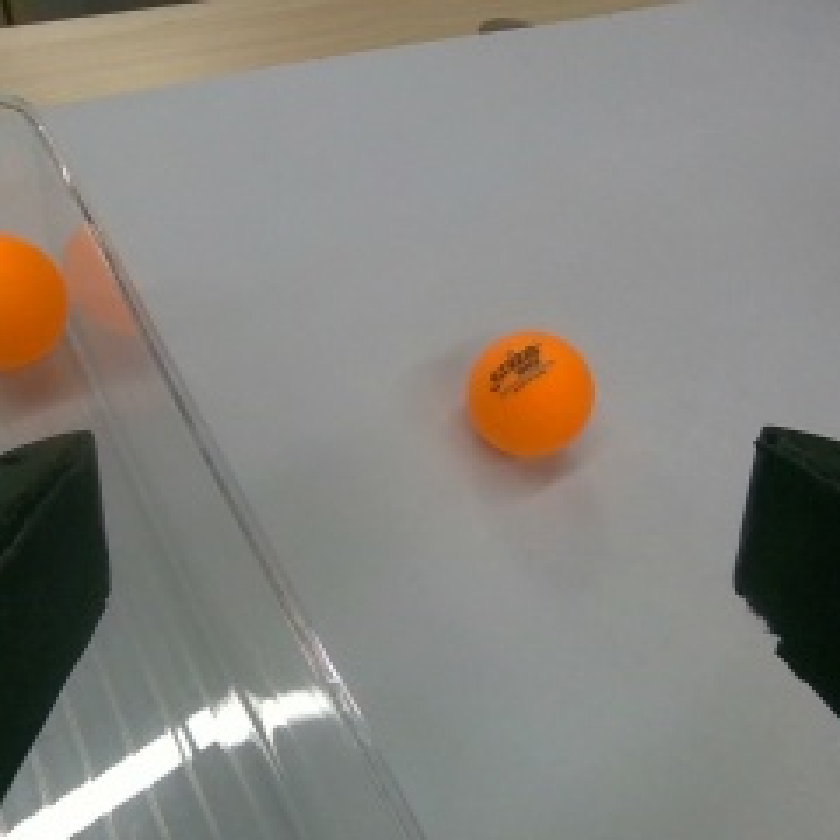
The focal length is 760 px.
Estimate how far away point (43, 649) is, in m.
0.078
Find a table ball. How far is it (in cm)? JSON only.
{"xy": [533, 397], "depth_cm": 22.8}
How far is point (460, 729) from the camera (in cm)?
20.2
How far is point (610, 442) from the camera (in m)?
0.266
